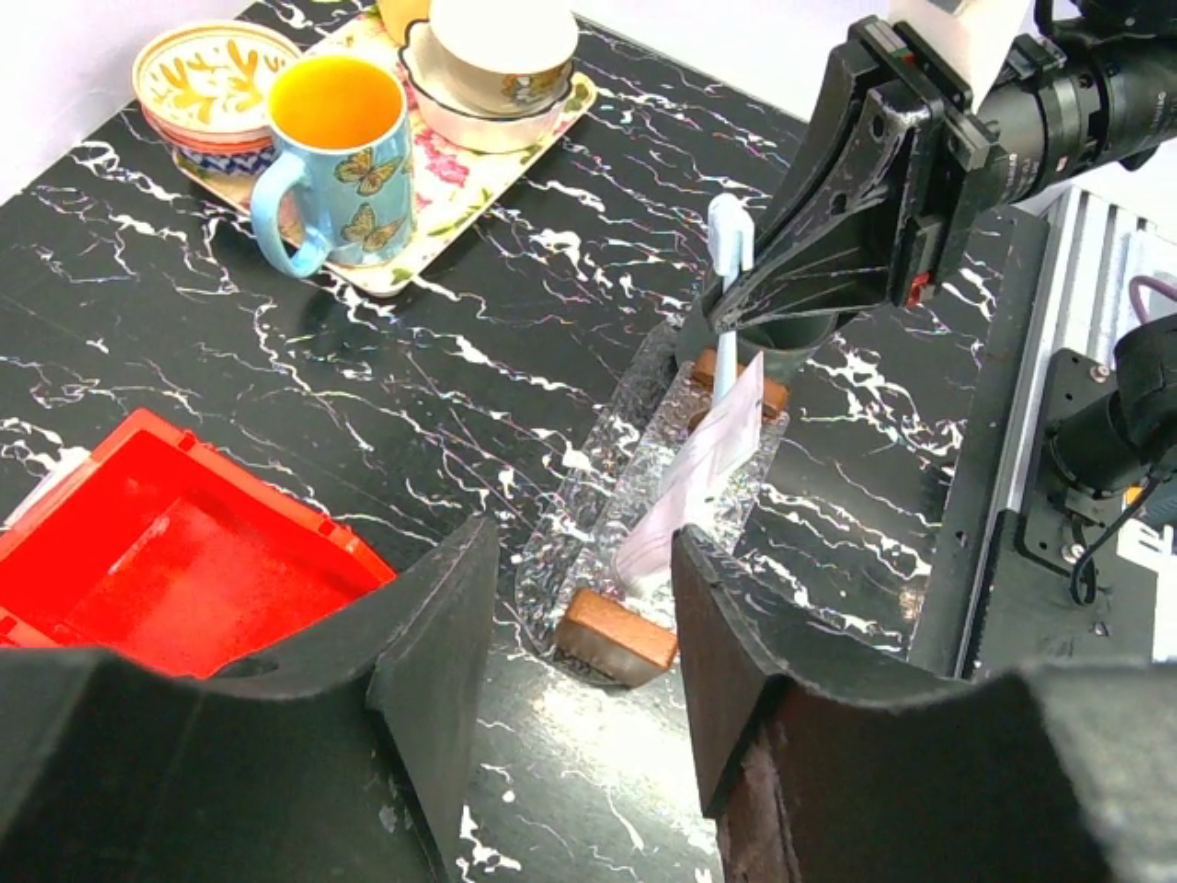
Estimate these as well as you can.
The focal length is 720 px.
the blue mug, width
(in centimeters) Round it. Approx. 9 centimeters.
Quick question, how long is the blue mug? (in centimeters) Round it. Approx. 13 centimeters.
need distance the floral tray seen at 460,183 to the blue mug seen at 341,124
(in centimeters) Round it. Approx. 11 centimeters.
